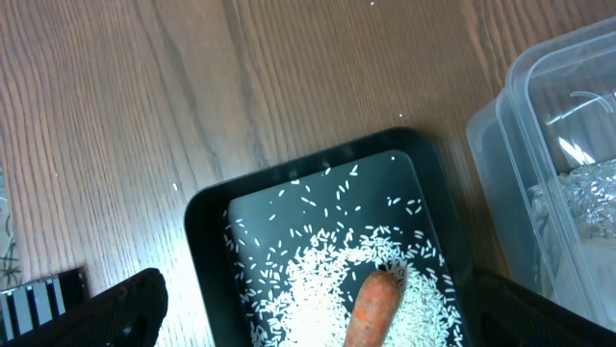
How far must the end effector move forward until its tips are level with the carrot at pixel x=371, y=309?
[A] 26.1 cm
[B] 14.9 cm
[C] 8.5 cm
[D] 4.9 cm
C
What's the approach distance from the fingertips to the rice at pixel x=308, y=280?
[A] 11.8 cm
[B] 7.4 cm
A
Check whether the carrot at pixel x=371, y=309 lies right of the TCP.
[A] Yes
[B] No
A
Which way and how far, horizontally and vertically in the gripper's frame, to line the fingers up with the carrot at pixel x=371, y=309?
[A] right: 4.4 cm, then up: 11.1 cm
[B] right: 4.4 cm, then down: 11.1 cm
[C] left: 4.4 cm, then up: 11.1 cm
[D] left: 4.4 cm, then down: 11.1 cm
B
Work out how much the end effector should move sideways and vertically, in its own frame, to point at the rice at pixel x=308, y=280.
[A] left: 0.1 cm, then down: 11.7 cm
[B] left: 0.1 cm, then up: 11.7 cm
A
